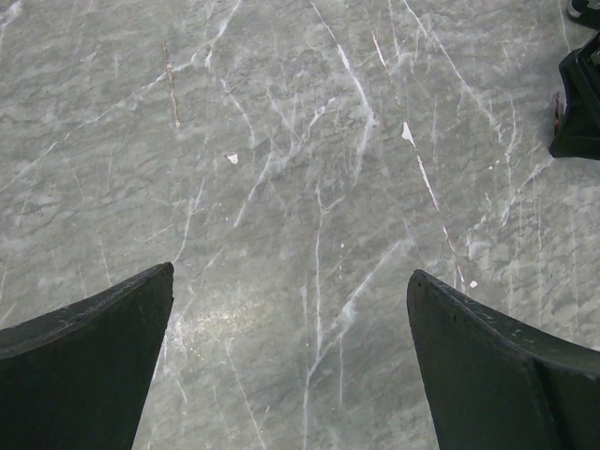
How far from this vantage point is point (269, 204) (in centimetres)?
38.9

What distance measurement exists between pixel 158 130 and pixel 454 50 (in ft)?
1.077

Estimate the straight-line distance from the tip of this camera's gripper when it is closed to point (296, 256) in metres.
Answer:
0.228

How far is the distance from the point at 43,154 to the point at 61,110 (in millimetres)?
49

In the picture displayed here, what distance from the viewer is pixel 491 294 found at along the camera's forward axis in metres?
0.374

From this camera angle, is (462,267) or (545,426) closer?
(545,426)

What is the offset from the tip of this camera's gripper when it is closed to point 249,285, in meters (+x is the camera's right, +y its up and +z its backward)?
(-0.041, -0.037, -0.220)

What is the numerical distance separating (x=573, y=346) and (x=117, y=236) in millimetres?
371

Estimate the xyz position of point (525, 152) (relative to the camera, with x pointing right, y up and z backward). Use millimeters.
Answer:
(233, 75, -413)

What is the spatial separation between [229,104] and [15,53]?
0.759 feet

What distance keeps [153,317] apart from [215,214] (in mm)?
261

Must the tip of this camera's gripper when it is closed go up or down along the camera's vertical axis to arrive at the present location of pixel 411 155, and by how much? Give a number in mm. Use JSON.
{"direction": "up", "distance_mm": 89}

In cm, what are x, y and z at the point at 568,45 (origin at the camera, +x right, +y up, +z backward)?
(30.4, 20.3, -44.9)

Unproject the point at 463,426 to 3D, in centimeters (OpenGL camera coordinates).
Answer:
(4.0, -4.9, -9.7)

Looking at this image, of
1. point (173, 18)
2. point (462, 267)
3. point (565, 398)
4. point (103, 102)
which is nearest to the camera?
point (565, 398)

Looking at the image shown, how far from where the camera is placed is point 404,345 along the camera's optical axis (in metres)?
0.359

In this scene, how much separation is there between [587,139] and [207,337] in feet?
1.297

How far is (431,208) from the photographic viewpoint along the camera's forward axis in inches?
15.49

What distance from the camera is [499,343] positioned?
0.266 feet

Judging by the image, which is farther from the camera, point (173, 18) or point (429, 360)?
point (173, 18)

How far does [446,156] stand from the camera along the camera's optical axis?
0.408 meters

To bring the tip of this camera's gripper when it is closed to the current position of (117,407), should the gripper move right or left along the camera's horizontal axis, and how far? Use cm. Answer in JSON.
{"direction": "left", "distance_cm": 4.4}

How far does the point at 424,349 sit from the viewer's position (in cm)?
12.9

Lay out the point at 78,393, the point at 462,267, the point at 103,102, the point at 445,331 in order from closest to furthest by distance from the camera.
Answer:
the point at 78,393, the point at 445,331, the point at 462,267, the point at 103,102

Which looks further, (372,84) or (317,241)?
(372,84)

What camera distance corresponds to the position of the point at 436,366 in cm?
11.7

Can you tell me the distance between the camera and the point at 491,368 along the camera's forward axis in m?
0.083
